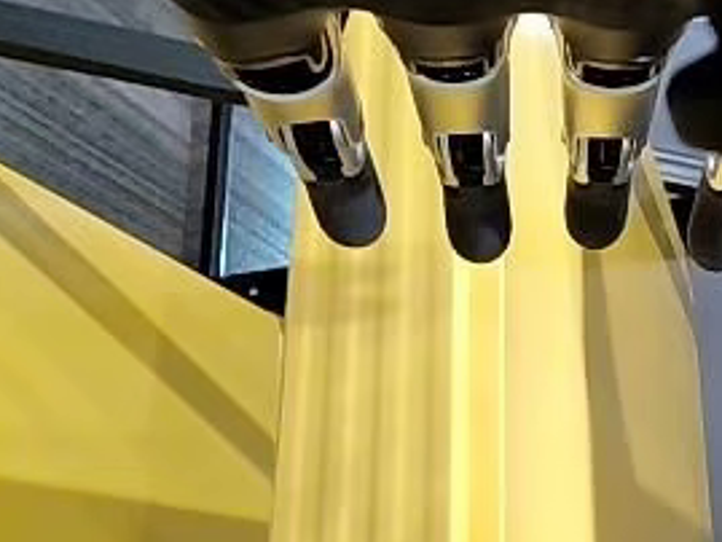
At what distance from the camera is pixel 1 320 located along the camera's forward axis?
53.9 centimetres

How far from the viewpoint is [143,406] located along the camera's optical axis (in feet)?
2.00

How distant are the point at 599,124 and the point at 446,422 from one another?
0.191ft

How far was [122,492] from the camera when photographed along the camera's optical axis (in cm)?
57.3

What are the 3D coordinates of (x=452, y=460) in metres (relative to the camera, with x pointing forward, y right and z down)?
(0.148, 0.016, 0.034)

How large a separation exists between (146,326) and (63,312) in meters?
0.07

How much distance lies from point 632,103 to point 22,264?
0.49m

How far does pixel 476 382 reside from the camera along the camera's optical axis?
6.17 inches

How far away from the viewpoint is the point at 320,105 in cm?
13.6

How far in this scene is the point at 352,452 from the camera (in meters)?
0.16

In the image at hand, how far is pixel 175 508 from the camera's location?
1.994 feet

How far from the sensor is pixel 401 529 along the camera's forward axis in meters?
0.15

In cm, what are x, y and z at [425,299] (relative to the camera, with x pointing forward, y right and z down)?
(16.4, 1.2, 0.5)

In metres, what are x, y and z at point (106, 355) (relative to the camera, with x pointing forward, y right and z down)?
(0.596, -0.165, 0.059)

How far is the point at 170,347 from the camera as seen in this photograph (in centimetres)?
64.3
